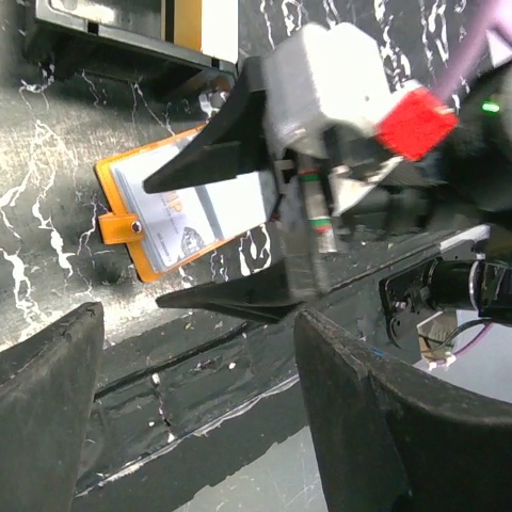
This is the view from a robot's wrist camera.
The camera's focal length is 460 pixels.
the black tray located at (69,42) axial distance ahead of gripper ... 8.6 in
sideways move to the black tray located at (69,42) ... 3.3 in left
